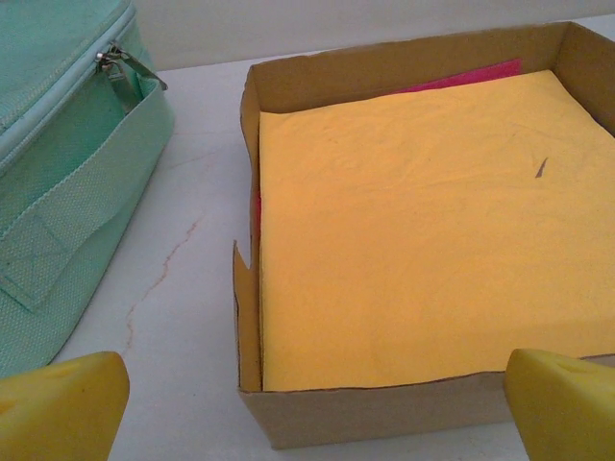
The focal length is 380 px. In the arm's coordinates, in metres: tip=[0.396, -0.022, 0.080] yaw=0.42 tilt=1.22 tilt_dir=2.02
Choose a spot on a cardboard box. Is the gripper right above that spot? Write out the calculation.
Cardboard box: pixel (384, 418)
Going straight down, the gripper lands at: (319, 396)
Offset right in the picture ~ 0.019 m
Offset up in the picture ~ 0.000 m
Picture right, in the arm's axes = (cos(yaw), sin(yaw)) = (cos(0.42), sin(0.42)) = (0.913, 0.408)
Picture up, in the arm's axes = (-sin(yaw), cos(yaw)) = (-0.408, 0.913)
Move = offset right * picture right + offset up * picture up = 0.019 * (0.913, 0.408) + 0.000 * (-0.408, 0.913) = (0.017, 0.008) m
Goal = tip + move = (0.396, -0.022) + (0.017, 0.008) = (0.413, -0.014) m
Distance to move = sqrt(0.017**2 + 0.008**2) = 0.019 m
Lined up (within 0.02 m)? 0.019 < 0.02, so yes
